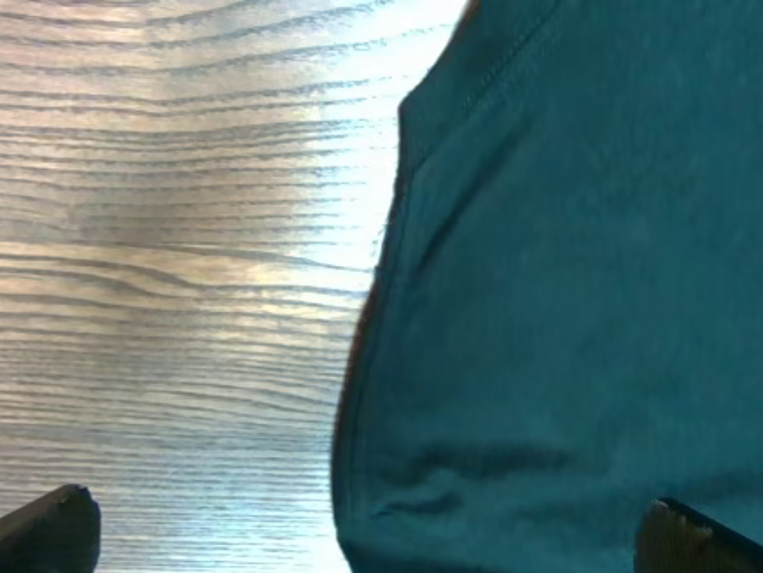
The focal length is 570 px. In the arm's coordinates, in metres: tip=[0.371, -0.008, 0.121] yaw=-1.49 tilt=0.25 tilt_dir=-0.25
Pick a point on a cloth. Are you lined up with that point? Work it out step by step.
Cloth: pixel (646, 330)
Where the gripper would land: (340, 332)
Error right in the image: about 0.125 m
Error up in the image: about 0.000 m
Image right, in the arm's axes = (cos(yaw), sin(yaw)) = (cos(-1.49), sin(-1.49)) = (0.081, -0.997)
Image up, in the arm's axes = (-sin(yaw), cos(yaw)) = (0.997, 0.081)
Move = error right * image right + error up * image up = 0.125 * (0.081, -0.997) + 0.000 * (0.997, 0.081) = (0.010, -0.125) m
Target = tip + move = (0.371, -0.008) + (0.010, -0.125) = (0.381, -0.133) m
Length of the move = sqrt(0.010^2 + (-0.125)^2) = 0.125 m
Lined up (within 0.02 m)? 0.125 >= 0.02, so no
